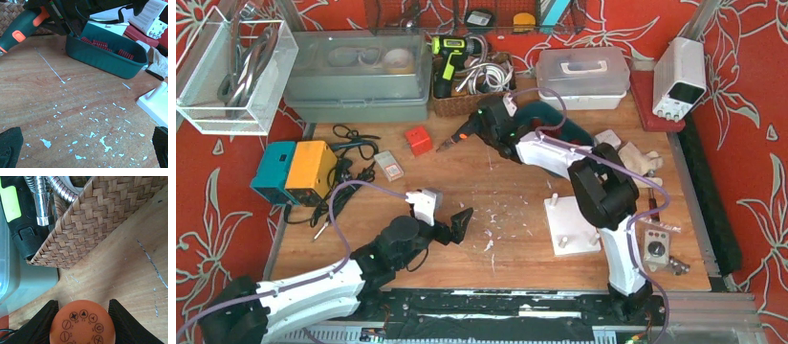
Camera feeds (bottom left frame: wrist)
Between the yellow drill near (10, 207) and the wicker basket near (94, 218), which is further from where the shot was taken? Reply in plain English.
The yellow drill, I'd say.

390 mm — is the point at (123, 267) closer than that to the camera?
Yes

Between the point at (23, 321) and the point at (163, 211), what's closest to the camera? Reply in plain English.
I'd say the point at (163, 211).

How far off is the point at (103, 191) from whoever took this picture? A rough figure will do. Reply in plain English.
Roughly 136 mm from the viewpoint.

